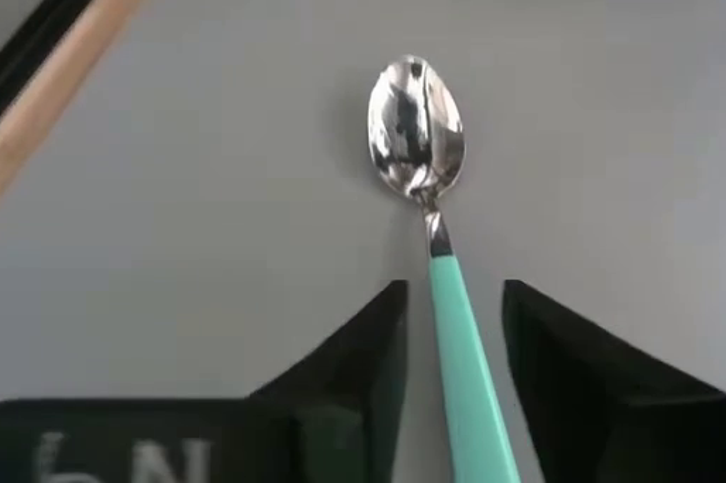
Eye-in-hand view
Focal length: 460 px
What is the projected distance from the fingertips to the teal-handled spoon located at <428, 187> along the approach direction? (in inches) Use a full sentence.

Along the tool axis, the teal-handled spoon located at <428, 187> sits beyond the tool tip by 2.8 in.

